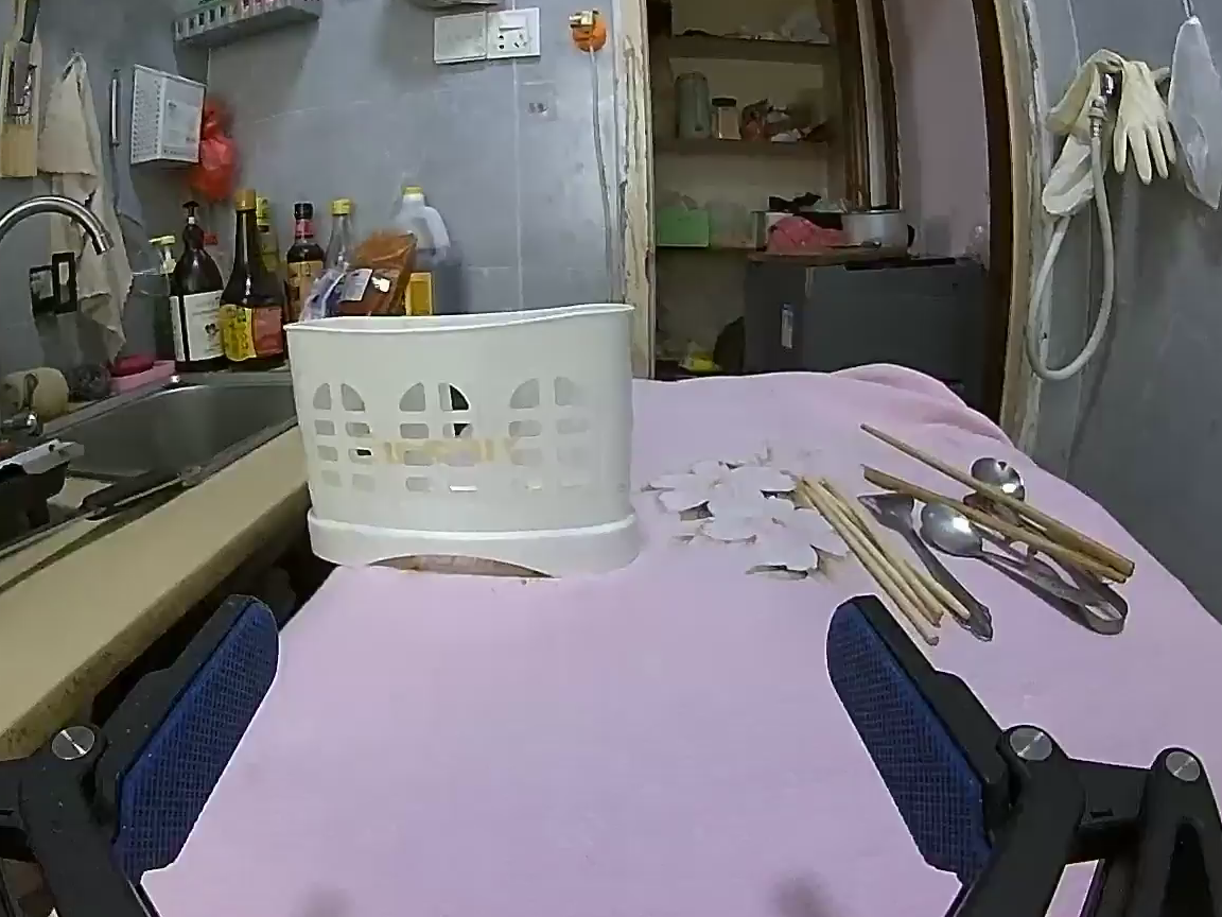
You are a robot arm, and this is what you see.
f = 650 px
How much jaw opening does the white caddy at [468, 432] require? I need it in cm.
Approx. 12.0 centimeters
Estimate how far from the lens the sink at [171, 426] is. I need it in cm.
Approx. 79.9 centimeters
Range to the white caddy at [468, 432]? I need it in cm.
Approx. 30.8 centimeters
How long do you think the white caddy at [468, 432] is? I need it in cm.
Approx. 17.4 centimeters
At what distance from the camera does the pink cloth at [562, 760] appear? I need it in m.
Approx. 0.191 meters
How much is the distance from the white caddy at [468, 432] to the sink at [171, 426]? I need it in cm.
Approx. 69.0 centimeters
